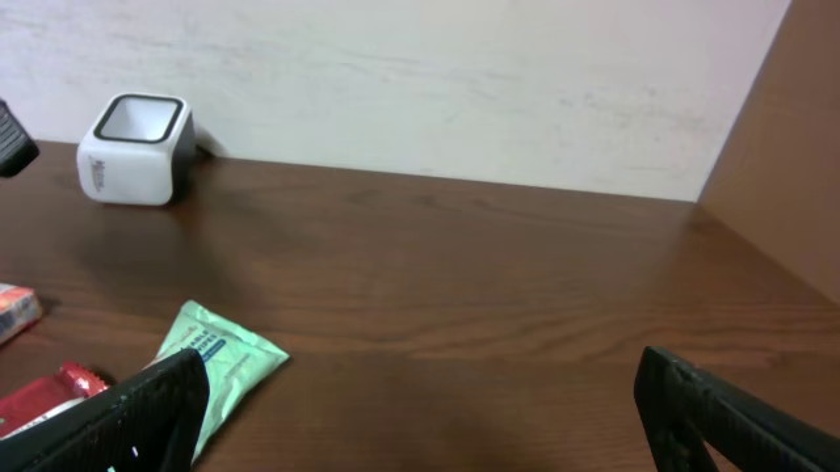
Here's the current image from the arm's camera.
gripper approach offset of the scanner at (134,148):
13.7 in.
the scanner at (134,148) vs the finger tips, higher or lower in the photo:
Higher.
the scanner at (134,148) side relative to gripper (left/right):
Left.
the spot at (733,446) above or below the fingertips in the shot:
Below.
